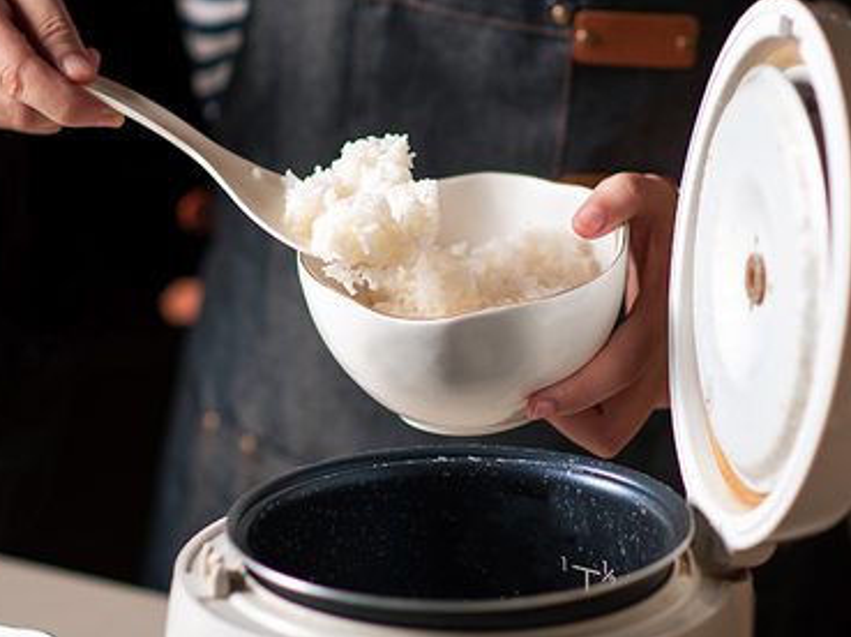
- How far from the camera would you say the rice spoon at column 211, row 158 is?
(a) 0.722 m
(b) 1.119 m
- (b) 1.119 m
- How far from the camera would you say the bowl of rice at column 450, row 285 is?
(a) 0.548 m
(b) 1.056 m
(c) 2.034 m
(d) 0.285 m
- (b) 1.056 m
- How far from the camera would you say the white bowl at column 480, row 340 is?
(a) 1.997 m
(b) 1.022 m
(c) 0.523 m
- (b) 1.022 m
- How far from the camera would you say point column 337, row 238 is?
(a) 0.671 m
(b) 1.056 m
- (b) 1.056 m
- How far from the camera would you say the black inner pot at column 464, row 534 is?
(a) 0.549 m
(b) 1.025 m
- (b) 1.025 m
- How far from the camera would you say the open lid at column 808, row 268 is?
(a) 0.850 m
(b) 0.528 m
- (a) 0.850 m
